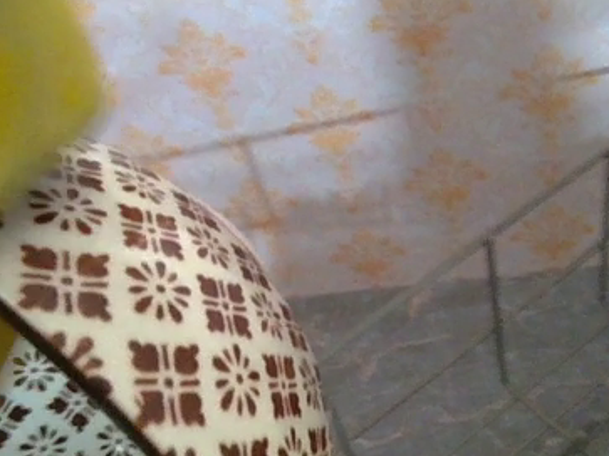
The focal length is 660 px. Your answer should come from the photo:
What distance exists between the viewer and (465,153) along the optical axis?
0.456 meters

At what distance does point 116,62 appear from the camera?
1.457ft

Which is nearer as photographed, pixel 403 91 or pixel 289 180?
pixel 403 91

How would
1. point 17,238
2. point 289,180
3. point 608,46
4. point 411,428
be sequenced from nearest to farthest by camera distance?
point 17,238 < point 608,46 < point 411,428 < point 289,180

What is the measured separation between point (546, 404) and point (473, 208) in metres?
0.149

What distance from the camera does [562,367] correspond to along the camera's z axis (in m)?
0.442

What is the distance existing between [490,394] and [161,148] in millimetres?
292

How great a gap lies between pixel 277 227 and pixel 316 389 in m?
0.436

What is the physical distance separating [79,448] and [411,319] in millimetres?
407

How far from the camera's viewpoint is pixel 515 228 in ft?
1.619

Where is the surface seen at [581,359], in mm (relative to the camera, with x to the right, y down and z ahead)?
(191, 91, 443)

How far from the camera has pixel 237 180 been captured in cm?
49.6

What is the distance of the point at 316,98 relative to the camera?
17.44 inches

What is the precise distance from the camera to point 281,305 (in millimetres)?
89

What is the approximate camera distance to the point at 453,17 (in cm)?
39.7

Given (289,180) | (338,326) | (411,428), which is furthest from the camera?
(338,326)

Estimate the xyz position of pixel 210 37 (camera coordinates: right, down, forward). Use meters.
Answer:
(-0.059, -0.120, 0.424)

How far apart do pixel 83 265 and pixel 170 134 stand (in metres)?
0.430

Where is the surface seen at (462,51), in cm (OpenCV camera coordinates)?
(9.7, -10.8, 40.9)

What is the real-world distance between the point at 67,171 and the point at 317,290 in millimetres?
499

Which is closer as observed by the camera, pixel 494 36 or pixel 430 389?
pixel 494 36

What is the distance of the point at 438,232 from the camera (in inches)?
19.90

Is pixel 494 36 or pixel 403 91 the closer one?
pixel 494 36
